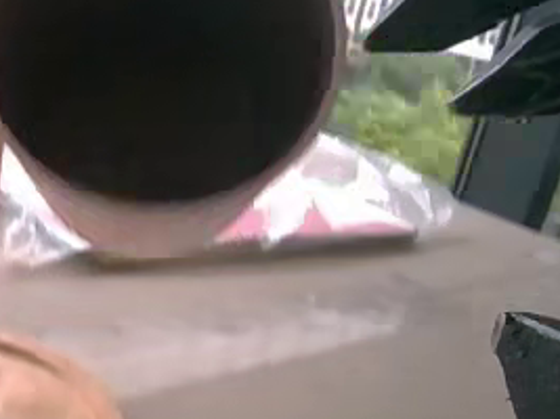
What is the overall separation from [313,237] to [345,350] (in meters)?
0.16

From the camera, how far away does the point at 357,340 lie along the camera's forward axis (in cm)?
44.6

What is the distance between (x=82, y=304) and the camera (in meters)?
0.40

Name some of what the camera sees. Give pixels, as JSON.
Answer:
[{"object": "mug", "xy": [158, 61]}]

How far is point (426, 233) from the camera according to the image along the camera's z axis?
28.75 inches

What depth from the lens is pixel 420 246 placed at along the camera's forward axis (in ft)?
2.22

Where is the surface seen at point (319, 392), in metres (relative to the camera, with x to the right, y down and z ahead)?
(0.017, 0.081, 0.369)

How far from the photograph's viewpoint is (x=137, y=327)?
0.39m

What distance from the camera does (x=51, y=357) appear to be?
305 mm

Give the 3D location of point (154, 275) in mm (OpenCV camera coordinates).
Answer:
(-71, 38, 468)

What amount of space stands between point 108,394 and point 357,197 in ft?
1.39

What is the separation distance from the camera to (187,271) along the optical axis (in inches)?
19.30

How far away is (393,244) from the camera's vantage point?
26.15 inches
